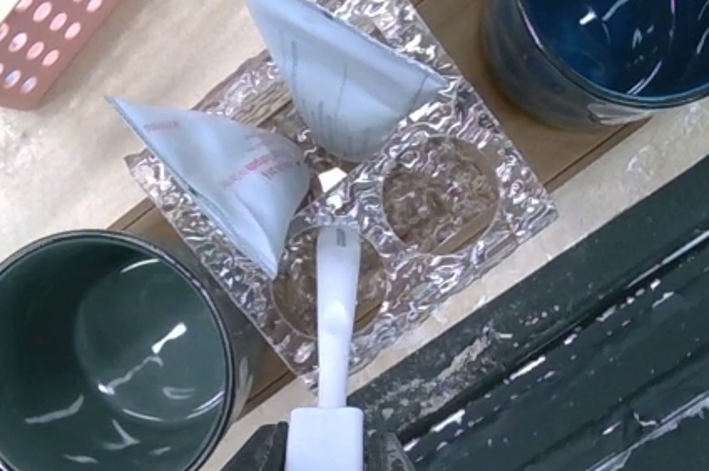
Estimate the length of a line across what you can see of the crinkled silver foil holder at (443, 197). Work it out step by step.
Real span: about 10.0 cm
Edge pixels: (219, 283), (469, 85)
Span in the image = sqrt((469 - 219)^2 + (283 - 85)^2) = 319 px
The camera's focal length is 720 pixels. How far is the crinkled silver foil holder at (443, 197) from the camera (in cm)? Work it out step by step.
Distance = focal length * real span / span in the image = 720 * 10.0 / 319 = 22.6 cm
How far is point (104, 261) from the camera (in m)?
0.279
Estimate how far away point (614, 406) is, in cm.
34.4
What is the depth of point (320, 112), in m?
0.194
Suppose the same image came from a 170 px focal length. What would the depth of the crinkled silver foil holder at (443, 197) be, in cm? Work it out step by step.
Distance = focal length * real span / span in the image = 170 * 10.0 / 319 = 5.3 cm
